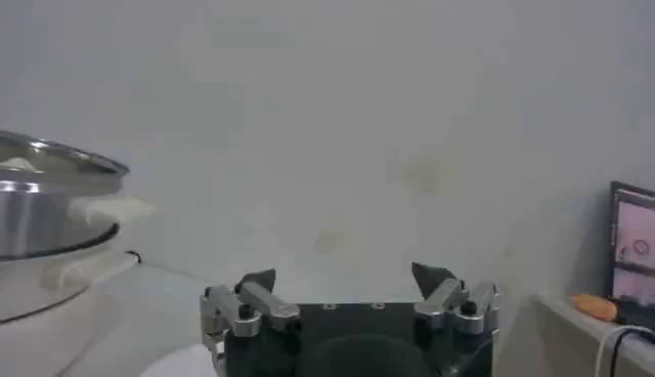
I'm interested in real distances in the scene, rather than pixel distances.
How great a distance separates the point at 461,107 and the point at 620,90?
299mm

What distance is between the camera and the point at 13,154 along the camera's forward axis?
0.442m

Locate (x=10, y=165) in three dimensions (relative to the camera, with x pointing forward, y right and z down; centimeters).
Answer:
(39.4, -38.1, -3.3)

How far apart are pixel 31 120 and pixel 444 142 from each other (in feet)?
2.691

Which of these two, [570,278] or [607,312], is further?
[570,278]

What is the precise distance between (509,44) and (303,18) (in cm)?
38.6

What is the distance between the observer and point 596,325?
52.7 cm

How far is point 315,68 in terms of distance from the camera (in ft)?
2.072

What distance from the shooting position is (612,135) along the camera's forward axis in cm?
62.8

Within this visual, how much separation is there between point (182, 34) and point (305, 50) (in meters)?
0.242

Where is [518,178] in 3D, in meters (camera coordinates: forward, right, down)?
(0.640, 0.364, -0.028)

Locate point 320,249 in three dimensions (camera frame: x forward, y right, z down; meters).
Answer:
(0.671, -0.018, 0.112)

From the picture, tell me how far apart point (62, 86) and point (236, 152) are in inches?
14.66

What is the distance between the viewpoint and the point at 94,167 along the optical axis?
0.443 metres

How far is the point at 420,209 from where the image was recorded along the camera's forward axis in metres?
0.654

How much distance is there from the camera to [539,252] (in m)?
0.657

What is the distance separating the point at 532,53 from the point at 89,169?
0.755 meters

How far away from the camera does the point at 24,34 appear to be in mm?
649

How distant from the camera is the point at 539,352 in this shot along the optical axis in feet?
2.242
